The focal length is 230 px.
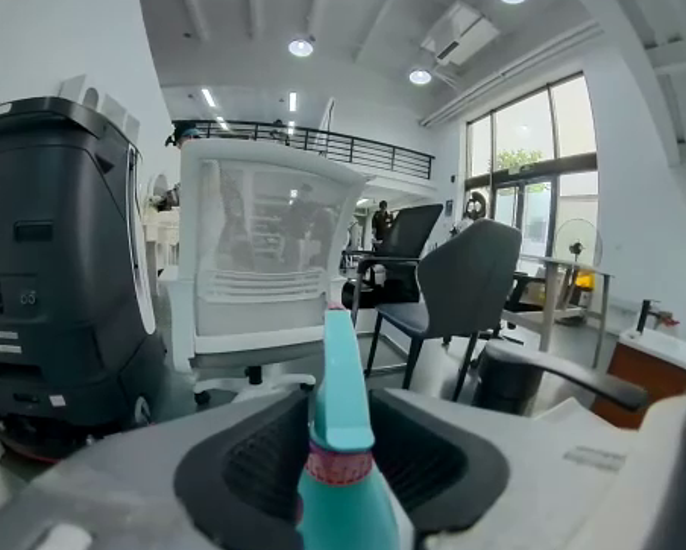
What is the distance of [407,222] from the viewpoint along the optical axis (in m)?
1.355

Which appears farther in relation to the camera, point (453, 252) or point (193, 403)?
point (193, 403)

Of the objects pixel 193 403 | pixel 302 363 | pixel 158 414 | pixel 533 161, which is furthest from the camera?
pixel 533 161

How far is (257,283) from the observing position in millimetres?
558

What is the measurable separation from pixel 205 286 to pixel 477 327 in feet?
2.887

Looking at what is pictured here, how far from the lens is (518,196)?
3751mm

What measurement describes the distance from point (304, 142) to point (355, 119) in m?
1.446

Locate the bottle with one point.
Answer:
(343,505)

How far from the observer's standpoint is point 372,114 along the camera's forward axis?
16.574ft

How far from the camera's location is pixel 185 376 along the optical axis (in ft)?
2.938

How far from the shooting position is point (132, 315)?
0.608 metres

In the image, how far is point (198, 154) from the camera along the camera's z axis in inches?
14.19

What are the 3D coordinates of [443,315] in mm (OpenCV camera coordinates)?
(326, 130, 705)

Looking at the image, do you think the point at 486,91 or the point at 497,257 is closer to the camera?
the point at 497,257

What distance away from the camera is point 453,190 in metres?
4.886

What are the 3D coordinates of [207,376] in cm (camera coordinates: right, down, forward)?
(-63.2, 47.7, 92.2)

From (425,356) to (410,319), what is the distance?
2.575 ft

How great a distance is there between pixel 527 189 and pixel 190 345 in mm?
5248
